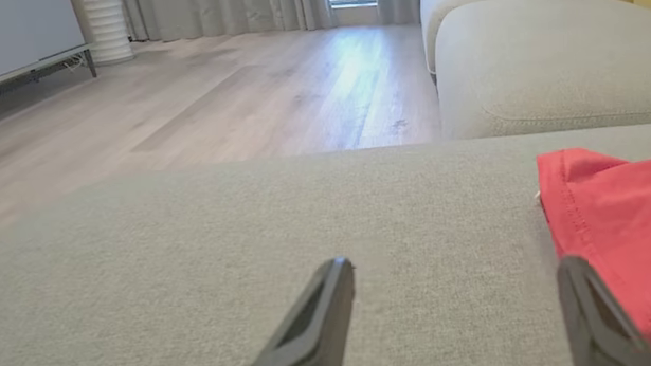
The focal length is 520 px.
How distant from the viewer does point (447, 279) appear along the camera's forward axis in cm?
26.2

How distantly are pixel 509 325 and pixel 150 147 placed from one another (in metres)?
1.72

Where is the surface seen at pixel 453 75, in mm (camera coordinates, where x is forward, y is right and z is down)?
(1000, 248, -211)

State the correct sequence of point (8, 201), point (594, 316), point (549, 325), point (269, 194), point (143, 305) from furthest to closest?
point (8, 201), point (269, 194), point (143, 305), point (549, 325), point (594, 316)

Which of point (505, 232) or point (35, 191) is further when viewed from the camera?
point (35, 191)

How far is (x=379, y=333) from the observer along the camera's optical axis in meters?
0.24

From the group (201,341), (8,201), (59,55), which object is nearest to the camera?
(201,341)

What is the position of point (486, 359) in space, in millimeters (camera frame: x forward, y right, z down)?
(209, 68, 76)

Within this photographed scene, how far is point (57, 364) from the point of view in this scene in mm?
272

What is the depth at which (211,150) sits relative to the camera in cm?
172.2

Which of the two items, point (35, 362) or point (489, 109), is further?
point (489, 109)

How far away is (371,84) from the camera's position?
2264 millimetres

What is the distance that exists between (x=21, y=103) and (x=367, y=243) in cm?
274.4

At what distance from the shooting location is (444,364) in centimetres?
21.3

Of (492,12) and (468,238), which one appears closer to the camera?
(468,238)

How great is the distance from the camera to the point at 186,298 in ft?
0.98

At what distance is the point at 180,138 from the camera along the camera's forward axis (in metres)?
1.86

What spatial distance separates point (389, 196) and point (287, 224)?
0.07 metres

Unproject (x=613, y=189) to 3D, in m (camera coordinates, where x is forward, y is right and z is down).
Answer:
(0.247, 0.149, 0.002)

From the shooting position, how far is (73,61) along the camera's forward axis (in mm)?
3222

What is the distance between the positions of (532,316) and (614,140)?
0.25 metres

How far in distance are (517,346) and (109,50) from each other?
338.5cm
